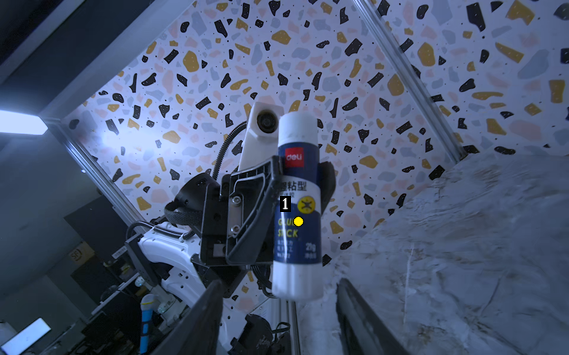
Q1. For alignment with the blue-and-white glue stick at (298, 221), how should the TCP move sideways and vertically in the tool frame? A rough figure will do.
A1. right 0 in, up 1 in

